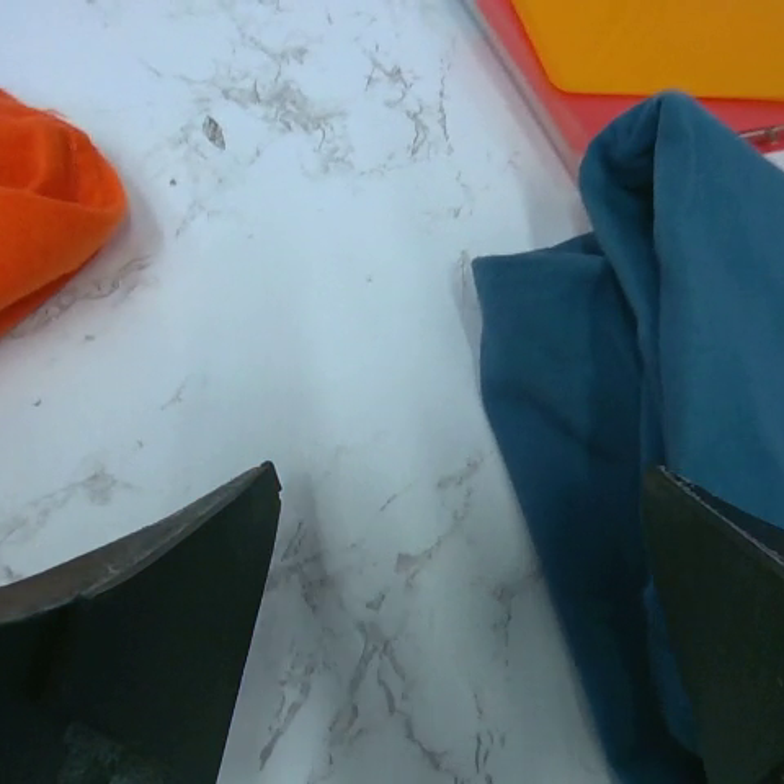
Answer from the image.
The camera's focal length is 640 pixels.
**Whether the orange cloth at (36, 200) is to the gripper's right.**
no

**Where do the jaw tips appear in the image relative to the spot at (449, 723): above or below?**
above

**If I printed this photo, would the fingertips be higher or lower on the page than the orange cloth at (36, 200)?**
lower

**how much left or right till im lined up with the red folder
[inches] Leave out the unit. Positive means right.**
1.6

